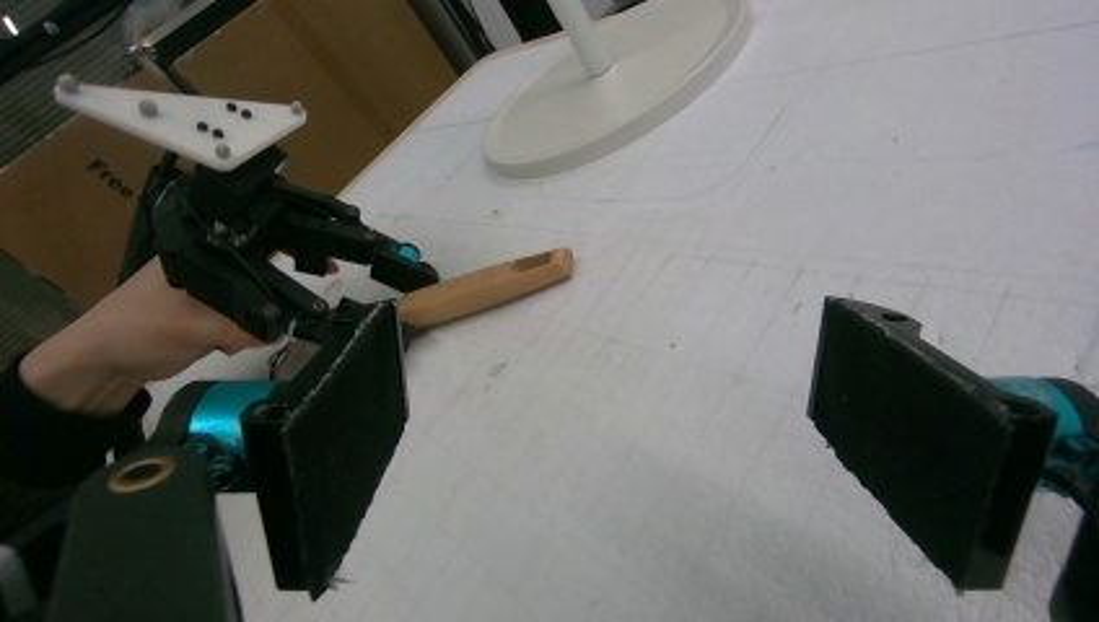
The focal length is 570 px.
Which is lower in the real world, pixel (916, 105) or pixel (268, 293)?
pixel (916, 105)
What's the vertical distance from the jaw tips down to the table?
0.077 m
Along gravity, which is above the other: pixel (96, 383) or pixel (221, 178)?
pixel (221, 178)
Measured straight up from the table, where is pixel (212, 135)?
0.135 m
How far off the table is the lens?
0.149 m
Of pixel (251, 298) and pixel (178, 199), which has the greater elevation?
pixel (178, 199)
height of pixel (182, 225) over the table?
0.114 m
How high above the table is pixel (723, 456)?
0.000 m
